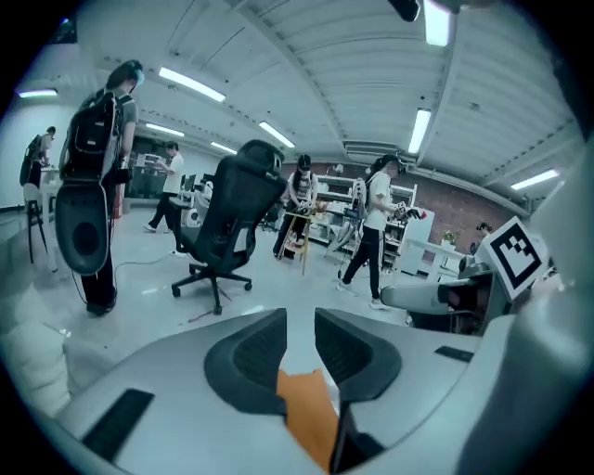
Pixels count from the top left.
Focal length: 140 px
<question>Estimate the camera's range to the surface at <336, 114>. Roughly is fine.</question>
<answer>Approximately 2.2 m.</answer>
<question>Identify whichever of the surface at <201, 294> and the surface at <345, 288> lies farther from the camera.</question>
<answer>The surface at <345, 288> is farther.</answer>
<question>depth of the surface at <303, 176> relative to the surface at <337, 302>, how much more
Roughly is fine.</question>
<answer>That's about 0.6 m.</answer>
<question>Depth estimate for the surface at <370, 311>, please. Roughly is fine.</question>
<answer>1.2 m.</answer>
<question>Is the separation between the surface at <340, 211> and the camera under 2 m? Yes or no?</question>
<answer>No.</answer>
